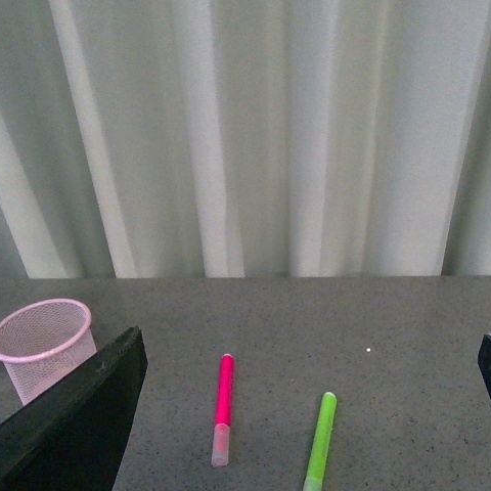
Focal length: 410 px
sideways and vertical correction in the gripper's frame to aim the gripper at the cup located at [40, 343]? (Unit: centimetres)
To center the cup located at [40, 343] on the tool axis, the gripper moves 25.0 cm to the left and 22.5 cm down.

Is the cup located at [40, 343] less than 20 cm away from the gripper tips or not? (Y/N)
N

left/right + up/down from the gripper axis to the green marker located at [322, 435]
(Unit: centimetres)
The gripper should go 3.9 cm to the right and 27.5 cm down.

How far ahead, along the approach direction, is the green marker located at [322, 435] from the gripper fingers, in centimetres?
Something like 17.0 cm.

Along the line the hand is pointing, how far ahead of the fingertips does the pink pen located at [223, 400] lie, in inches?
8.3 in or so.

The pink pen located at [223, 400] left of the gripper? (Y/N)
Y

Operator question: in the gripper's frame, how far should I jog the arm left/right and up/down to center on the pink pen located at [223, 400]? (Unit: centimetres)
To line the gripper up with the pink pen located at [223, 400] in its own frame, it should move 5.9 cm to the left and 27.4 cm down.

